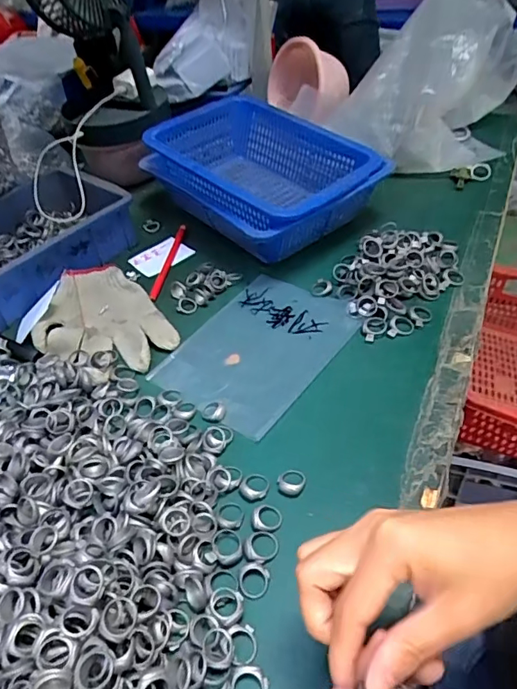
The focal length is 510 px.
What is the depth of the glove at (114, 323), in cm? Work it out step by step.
Opposite edges: (31, 334), (179, 334)
Actual size: about 16.5 cm
Size in pixels = 179 - 31 = 148 px
Depth = focal length * actual size / size in pixels = 510 * 16.5 / 148 = 56.9 cm
